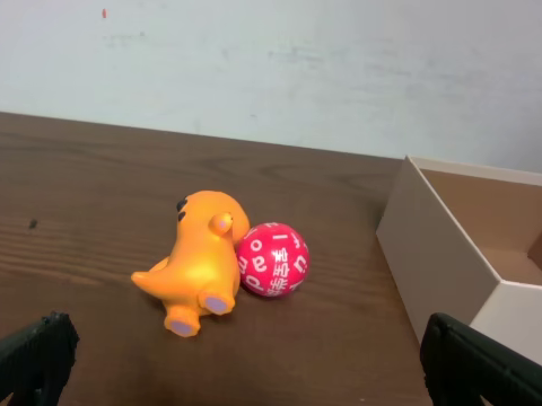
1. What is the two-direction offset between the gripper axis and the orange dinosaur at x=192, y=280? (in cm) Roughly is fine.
Left by 3 cm; down by 9 cm
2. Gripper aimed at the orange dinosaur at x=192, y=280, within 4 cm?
No
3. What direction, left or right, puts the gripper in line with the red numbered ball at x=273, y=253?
Right
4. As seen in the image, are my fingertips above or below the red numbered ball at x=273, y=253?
Below
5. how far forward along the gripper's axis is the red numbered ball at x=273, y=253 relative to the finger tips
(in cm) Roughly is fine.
About 17 cm
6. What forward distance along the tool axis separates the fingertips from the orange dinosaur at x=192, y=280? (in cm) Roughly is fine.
About 13 cm
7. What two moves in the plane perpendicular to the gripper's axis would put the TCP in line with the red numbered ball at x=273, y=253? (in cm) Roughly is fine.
Right by 2 cm; down by 9 cm
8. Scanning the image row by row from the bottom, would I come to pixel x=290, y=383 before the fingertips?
Yes
